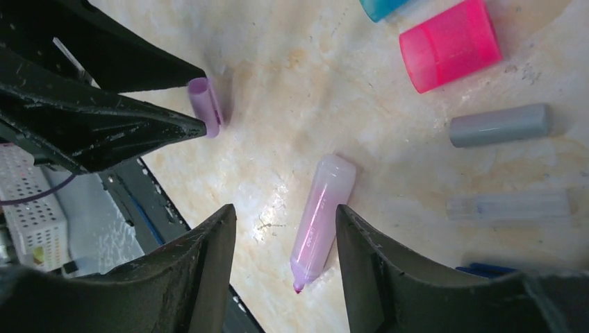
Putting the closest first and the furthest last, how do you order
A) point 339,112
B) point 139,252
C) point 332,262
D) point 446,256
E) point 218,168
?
point 446,256
point 339,112
point 332,262
point 218,168
point 139,252

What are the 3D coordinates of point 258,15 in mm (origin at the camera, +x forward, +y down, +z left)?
(188, -96, 23)

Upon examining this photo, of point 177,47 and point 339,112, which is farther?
point 177,47

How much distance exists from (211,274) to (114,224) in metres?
0.436

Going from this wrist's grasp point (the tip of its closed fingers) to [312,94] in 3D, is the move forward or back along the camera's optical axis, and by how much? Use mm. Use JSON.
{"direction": "forward", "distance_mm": 25}

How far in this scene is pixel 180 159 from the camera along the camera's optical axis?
292mm

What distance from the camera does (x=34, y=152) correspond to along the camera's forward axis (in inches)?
6.66

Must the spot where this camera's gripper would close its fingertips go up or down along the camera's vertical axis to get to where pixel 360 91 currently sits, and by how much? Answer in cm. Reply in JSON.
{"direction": "up", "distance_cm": 6.0}

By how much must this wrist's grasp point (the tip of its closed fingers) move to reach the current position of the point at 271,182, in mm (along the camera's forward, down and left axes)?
(65, -11, 13)

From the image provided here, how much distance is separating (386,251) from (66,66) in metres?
0.223

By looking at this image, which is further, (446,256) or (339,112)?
(339,112)

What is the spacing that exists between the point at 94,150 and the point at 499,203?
0.722 feet

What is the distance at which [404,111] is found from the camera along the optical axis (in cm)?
14.1

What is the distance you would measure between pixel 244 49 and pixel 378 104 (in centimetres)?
10.5

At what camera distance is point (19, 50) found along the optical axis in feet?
0.518

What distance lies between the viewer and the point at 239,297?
276 millimetres

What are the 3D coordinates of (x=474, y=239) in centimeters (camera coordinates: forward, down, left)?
(13.3, 3.2, -8.0)

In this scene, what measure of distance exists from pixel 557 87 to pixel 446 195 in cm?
5.7

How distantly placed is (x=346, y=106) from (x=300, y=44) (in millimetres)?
47

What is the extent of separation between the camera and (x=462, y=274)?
0.230 feet

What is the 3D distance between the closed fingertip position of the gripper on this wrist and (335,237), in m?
0.048

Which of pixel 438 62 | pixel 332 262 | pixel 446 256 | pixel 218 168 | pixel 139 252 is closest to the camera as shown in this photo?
pixel 438 62

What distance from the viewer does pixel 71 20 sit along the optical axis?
0.559ft

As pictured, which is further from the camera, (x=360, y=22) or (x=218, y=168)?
(x=218, y=168)

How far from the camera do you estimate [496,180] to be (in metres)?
0.123

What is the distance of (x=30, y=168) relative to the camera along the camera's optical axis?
72.1 centimetres

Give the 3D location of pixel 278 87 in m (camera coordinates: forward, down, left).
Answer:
(0.189, -0.051, 0.010)
